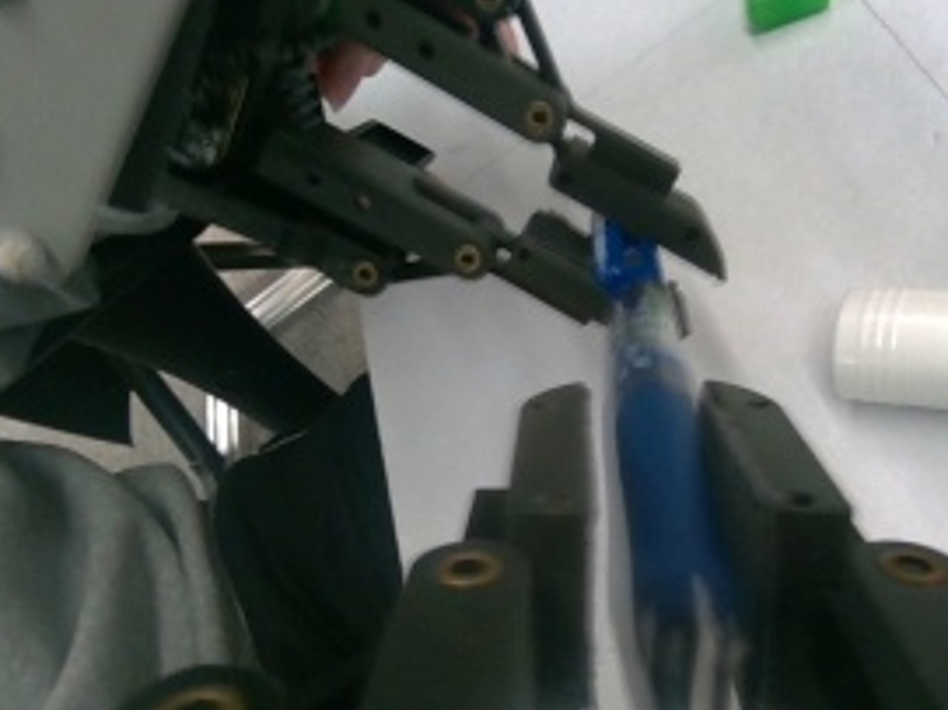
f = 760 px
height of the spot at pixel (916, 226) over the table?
approx. 0.0 centimeters
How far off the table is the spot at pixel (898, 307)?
approx. 2.4 centimeters
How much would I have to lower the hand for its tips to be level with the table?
approx. 8.4 centimeters
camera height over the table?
approx. 18.1 centimeters
